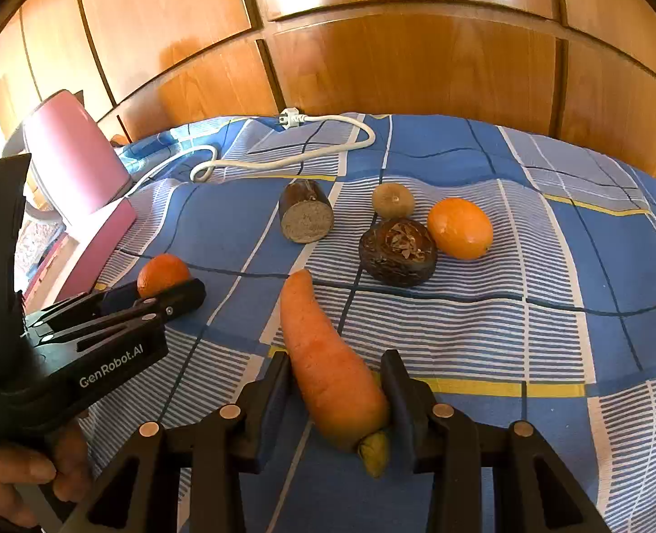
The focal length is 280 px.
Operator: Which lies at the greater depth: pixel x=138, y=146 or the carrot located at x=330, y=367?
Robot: pixel x=138, y=146
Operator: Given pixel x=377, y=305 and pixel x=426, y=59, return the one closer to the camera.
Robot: pixel x=377, y=305
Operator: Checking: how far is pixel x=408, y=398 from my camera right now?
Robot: 8.1 centimetres
